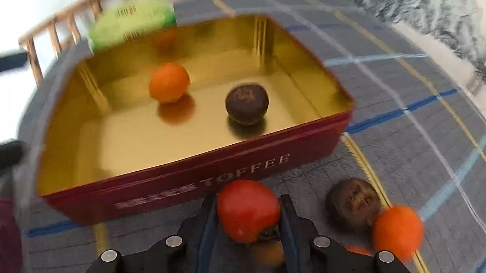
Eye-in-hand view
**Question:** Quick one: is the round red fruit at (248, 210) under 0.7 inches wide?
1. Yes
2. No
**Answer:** 2

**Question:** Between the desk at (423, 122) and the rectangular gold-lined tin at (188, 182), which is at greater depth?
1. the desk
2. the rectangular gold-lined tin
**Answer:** 1

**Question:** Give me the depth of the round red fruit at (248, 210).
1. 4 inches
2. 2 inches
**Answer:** 1

